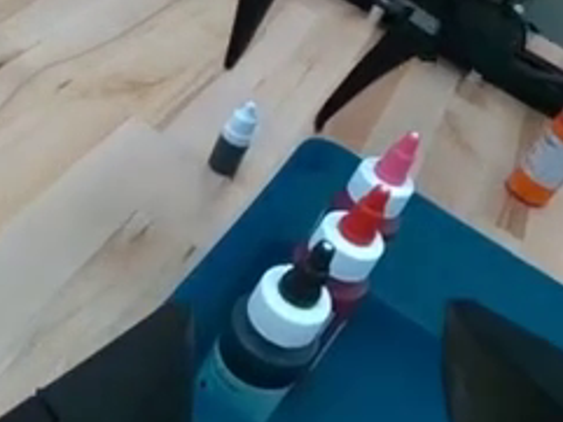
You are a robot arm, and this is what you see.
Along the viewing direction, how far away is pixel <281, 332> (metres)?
0.264 m

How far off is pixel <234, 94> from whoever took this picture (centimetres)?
53.2 cm

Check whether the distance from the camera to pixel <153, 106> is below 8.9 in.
no

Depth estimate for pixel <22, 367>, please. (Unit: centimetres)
31.6 cm

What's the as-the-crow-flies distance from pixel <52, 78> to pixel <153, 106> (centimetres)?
6.4 cm

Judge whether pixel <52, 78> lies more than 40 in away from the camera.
no

